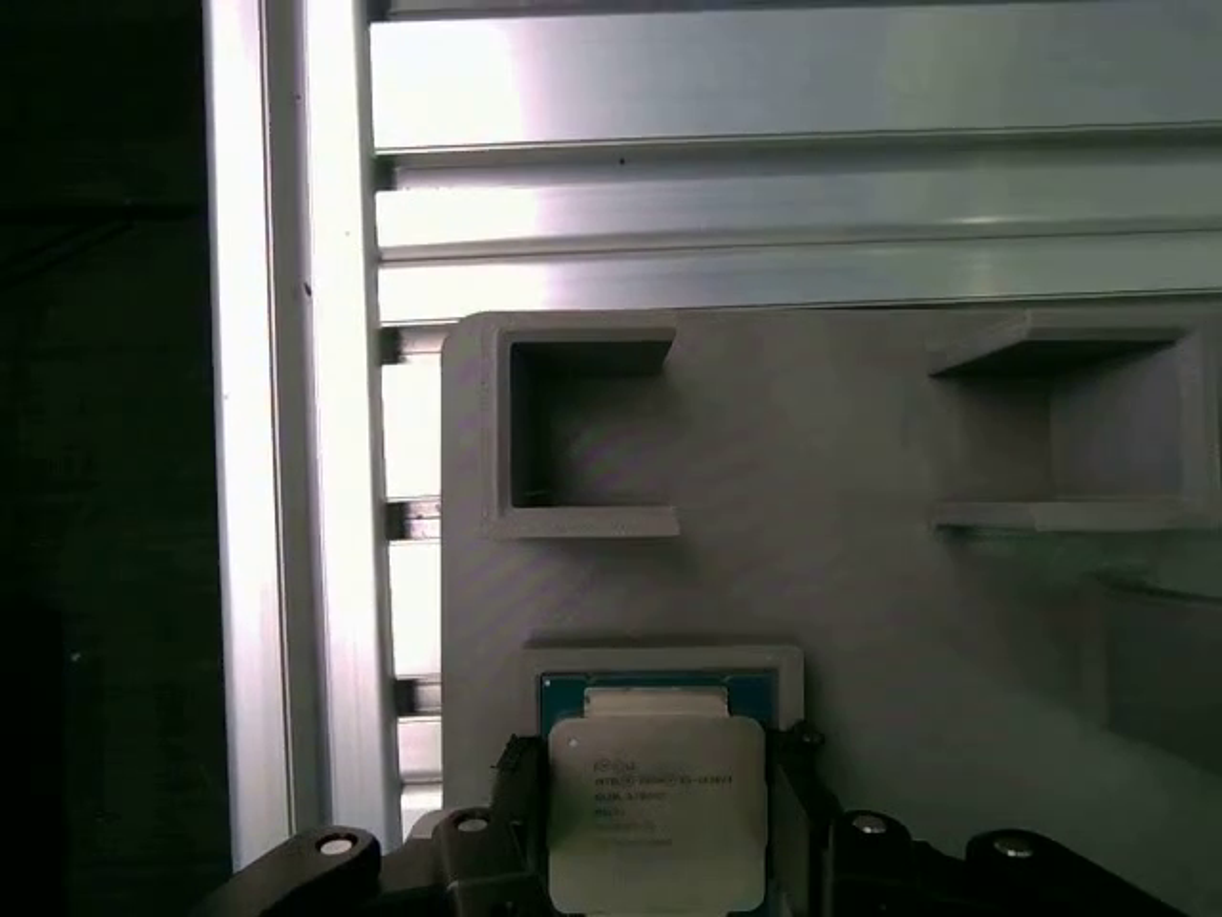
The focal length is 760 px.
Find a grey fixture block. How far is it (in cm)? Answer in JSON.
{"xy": [1110, 392], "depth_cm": 14.7}
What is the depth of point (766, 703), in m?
0.15
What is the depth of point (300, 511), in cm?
17.2
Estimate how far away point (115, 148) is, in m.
0.99
